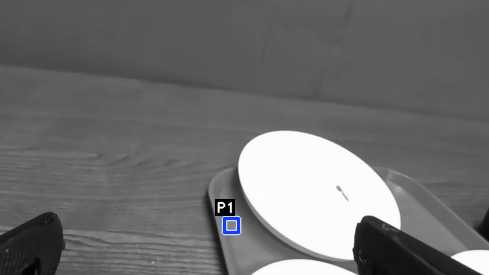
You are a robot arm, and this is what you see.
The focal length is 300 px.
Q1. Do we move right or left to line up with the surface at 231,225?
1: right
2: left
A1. 1: right

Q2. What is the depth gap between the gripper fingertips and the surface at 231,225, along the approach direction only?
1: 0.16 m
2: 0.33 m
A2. 1: 0.16 m

